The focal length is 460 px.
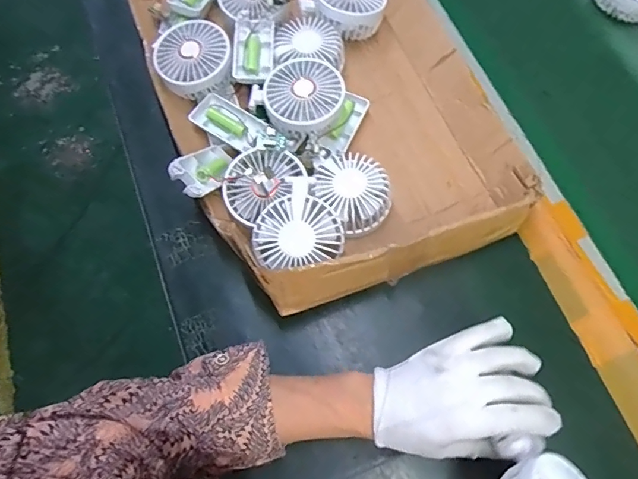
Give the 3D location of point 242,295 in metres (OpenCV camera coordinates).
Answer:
(-0.080, 0.059, 0.487)

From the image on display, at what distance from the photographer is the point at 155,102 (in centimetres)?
55.6

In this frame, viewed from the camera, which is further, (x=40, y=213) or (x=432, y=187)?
(x=40, y=213)

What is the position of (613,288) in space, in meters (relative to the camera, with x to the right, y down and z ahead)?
(0.301, 0.050, 0.474)

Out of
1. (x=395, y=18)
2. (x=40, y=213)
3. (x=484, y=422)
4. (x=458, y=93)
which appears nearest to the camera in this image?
(x=484, y=422)

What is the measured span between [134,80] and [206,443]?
439 mm

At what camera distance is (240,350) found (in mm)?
430

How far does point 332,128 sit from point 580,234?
0.951 ft

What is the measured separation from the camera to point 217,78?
1.748ft

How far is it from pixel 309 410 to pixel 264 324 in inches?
4.79

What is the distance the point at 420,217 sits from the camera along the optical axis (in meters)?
0.505

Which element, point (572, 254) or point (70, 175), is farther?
point (70, 175)

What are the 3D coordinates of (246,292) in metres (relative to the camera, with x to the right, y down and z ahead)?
(-0.076, 0.055, 0.489)

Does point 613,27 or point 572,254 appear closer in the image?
point 572,254

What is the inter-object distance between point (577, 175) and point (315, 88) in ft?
1.059

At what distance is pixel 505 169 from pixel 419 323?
0.619 ft

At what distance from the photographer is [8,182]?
1.280m

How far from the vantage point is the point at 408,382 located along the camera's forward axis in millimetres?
372

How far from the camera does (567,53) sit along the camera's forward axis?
1.933 ft

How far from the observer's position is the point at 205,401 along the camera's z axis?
0.386 meters

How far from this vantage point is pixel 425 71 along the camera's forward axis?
1.873 ft

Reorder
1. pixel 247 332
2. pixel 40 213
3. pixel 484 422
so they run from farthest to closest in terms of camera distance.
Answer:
pixel 40 213 > pixel 247 332 > pixel 484 422

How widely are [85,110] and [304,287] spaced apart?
121.7cm
